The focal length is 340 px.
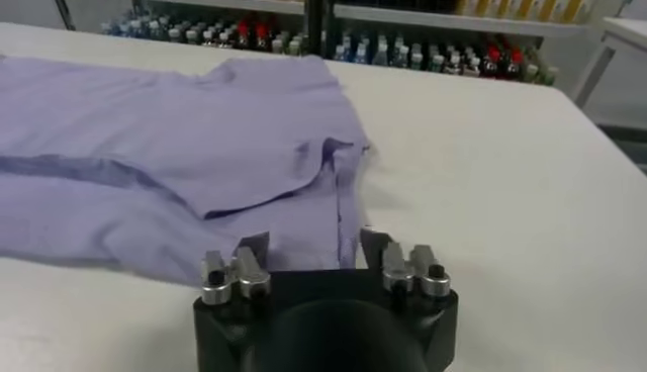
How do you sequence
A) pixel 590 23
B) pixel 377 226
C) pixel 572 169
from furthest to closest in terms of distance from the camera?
pixel 590 23 → pixel 572 169 → pixel 377 226

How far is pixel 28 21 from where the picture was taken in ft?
6.635

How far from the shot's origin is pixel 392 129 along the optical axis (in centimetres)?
39.4

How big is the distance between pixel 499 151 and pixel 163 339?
0.364 meters

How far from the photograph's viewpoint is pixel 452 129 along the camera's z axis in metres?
0.403

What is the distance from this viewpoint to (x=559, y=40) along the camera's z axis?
1.395 m

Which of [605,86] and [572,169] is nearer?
[572,169]

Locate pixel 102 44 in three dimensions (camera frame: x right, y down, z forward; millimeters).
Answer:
(-376, -242, 556)

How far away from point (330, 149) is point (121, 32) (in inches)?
58.10

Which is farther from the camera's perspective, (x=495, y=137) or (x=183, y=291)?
(x=495, y=137)

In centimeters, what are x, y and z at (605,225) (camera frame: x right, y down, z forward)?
(24.3, 3.2, 29.1)

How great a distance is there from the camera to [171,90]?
0.440 metres

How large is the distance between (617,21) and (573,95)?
0.748 feet

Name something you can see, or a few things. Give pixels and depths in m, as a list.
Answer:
- shirt [152,152]: 0.328 m

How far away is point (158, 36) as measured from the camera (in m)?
1.360

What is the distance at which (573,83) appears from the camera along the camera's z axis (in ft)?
4.273

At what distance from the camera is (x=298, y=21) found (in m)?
1.455

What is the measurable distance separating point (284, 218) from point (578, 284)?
22.3 centimetres
